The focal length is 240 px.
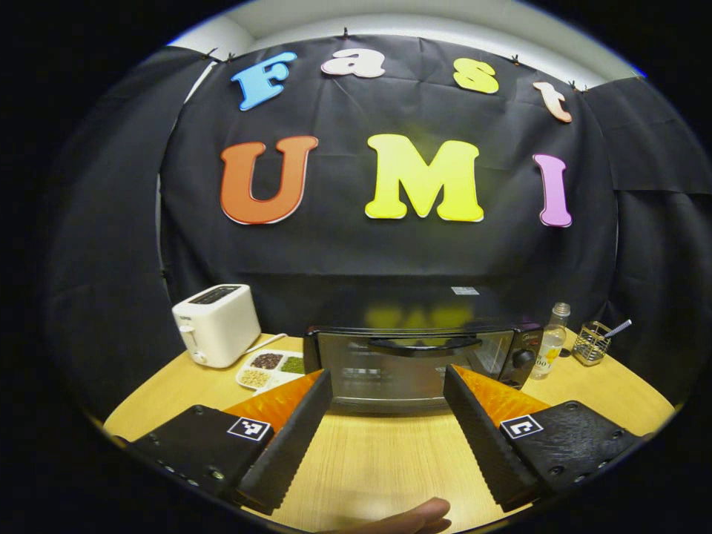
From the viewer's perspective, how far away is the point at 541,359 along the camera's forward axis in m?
0.307

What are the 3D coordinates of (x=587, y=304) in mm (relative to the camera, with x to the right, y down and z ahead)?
(841, 155, 545)

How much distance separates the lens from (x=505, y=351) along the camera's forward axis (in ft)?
0.793

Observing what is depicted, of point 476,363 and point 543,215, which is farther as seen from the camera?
point 543,215

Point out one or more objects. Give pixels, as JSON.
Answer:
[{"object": "wooden table", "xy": [377, 460]}]

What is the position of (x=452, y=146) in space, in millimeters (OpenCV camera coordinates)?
(257, -389, 544)

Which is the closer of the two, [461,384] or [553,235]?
[461,384]

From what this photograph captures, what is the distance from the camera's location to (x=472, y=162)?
21.48 inches

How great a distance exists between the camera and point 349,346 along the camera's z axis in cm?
26.9

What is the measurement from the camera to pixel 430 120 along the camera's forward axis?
0.542m

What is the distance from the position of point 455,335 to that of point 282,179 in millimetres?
597

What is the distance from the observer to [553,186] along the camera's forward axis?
49.3 centimetres

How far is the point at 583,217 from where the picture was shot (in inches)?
19.71

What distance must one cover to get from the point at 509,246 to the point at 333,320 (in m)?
0.538

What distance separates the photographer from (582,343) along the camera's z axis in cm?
33.4

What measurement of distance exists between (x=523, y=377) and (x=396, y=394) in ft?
0.624

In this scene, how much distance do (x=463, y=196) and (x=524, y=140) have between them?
32.2 centimetres

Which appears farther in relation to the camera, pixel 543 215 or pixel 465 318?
pixel 543 215
